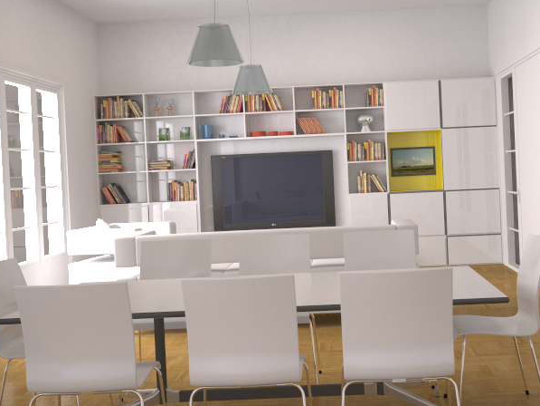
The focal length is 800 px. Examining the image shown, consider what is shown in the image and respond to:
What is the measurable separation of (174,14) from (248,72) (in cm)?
238

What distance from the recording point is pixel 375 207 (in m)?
10.6

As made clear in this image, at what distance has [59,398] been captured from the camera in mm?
3961

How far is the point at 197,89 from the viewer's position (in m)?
11.1

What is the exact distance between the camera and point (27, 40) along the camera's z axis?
873cm

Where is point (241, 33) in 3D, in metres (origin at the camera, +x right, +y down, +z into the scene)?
(-0.40, -2.34, 11.06)

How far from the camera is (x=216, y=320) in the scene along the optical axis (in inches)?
135

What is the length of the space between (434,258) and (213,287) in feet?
24.9

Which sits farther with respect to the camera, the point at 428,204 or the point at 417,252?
the point at 428,204

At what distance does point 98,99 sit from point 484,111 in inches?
205

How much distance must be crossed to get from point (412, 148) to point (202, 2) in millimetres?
3376

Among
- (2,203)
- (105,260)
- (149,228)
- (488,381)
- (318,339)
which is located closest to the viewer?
(488,381)

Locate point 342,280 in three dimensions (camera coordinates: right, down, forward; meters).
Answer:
(0.30, 0.32, 3.34)

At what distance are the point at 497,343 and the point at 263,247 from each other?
6.40ft

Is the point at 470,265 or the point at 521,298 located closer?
the point at 521,298

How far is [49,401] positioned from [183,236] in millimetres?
2159

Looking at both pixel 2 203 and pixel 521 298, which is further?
pixel 2 203

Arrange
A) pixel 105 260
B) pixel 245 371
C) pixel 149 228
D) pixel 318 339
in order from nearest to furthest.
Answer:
pixel 245 371
pixel 318 339
pixel 105 260
pixel 149 228

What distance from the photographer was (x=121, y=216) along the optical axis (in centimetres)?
1093

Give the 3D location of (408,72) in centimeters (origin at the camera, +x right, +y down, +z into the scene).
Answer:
(190, -180, 1087)

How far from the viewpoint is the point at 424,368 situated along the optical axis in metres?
3.37

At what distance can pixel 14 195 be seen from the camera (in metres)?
8.37

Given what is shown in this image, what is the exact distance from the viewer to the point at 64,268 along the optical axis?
959 cm
